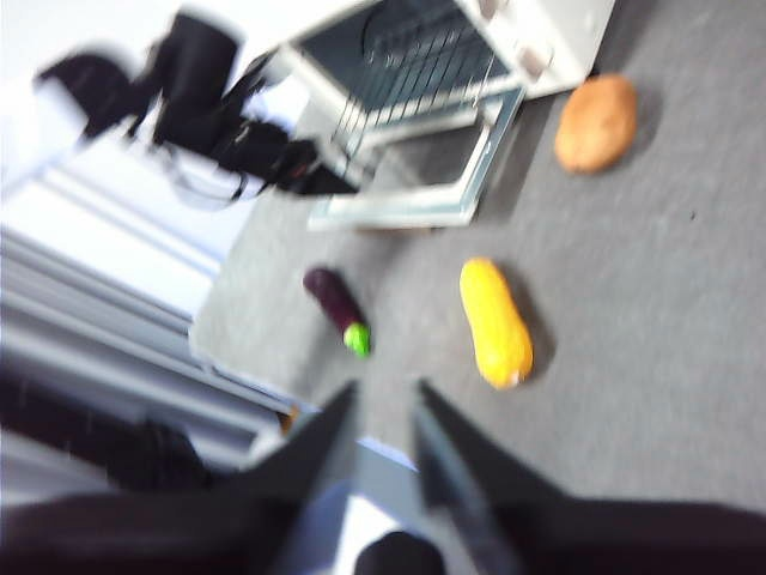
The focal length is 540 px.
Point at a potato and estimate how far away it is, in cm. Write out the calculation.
Location: (595, 123)
Edges: (596, 77), (596, 173)
Size in pixels = 173 − 77 = 96 px
Actual size ≈ 8.5 cm
Depth = focal length × actual size / size in pixels = 540 × 8.5 / 96 = 47.8 cm
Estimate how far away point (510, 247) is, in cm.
53.3
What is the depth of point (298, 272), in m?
0.787
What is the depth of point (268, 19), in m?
0.661
